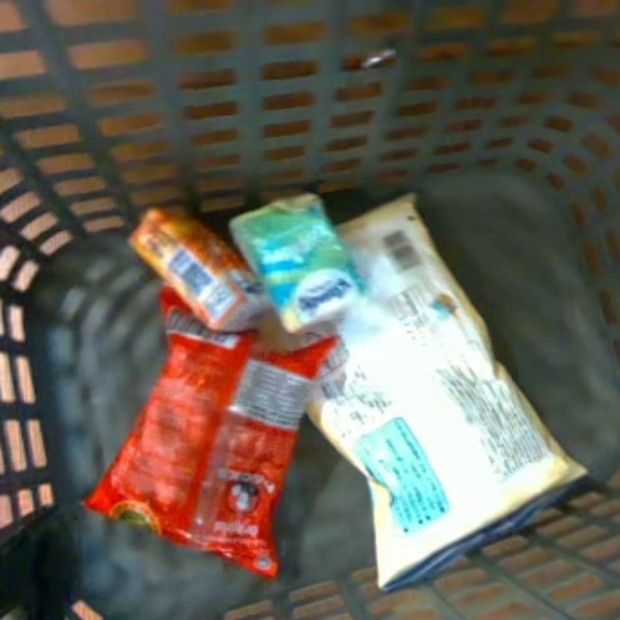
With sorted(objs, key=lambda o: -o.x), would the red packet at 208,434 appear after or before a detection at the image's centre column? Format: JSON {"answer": "after"}
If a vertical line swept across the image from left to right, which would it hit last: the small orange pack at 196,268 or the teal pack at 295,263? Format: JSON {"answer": "the teal pack"}
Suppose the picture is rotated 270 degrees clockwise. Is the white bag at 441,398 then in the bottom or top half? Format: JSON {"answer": "top"}
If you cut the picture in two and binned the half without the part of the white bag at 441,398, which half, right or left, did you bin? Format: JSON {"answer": "left"}
